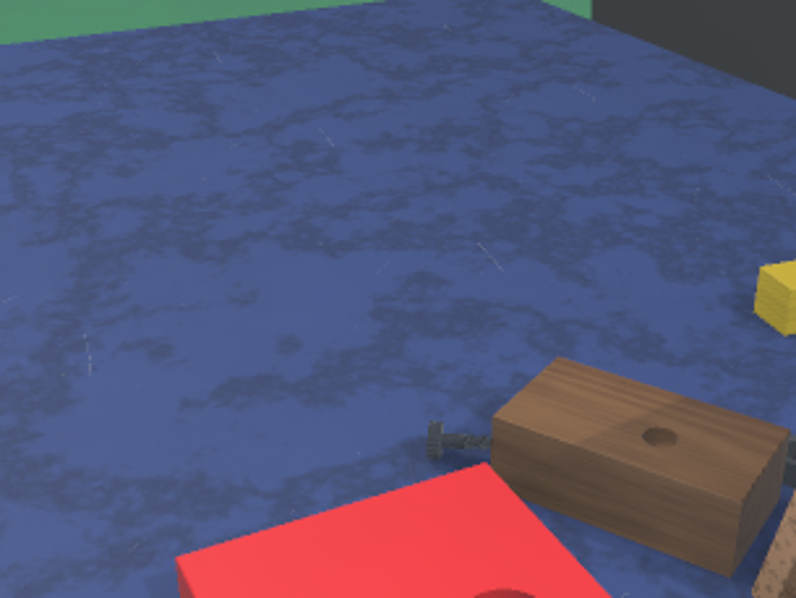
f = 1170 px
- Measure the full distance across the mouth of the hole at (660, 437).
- 1.3 centimeters.
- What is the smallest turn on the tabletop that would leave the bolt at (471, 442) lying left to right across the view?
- 7 degrees.
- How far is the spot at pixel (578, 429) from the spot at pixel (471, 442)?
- 5.1 centimeters.
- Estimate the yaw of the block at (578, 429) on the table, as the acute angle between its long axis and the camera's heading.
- 55 degrees.
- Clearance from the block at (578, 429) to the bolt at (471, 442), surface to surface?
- 0.5 centimeters.
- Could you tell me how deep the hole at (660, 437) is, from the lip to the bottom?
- 0.5 centimeters.
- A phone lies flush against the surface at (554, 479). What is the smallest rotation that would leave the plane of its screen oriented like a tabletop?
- 90 degrees.
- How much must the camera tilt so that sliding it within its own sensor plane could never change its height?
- 62 degrees.
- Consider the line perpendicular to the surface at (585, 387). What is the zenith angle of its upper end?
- 0 degrees.
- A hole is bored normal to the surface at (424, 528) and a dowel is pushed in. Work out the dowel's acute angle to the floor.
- 90 degrees.
